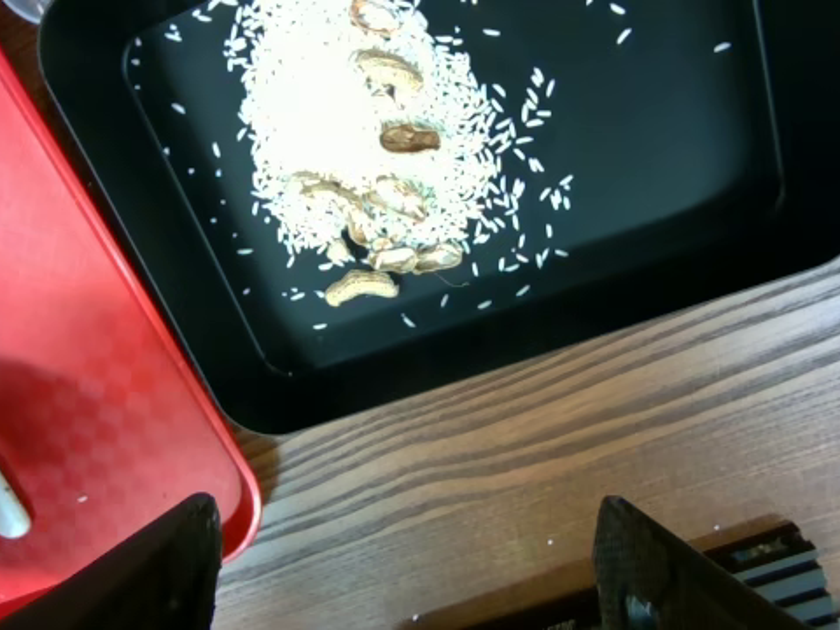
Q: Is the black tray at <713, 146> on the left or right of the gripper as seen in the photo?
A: right
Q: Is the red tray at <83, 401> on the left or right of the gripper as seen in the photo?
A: left
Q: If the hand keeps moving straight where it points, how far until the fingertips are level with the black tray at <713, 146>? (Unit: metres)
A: 0.171 metres
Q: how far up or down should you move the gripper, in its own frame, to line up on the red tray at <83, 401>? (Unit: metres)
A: 0.091 metres down
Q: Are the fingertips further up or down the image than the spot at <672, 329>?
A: down
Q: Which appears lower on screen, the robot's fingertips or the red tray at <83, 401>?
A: the robot's fingertips
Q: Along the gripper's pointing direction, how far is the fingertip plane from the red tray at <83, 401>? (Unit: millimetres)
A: 172 millimetres
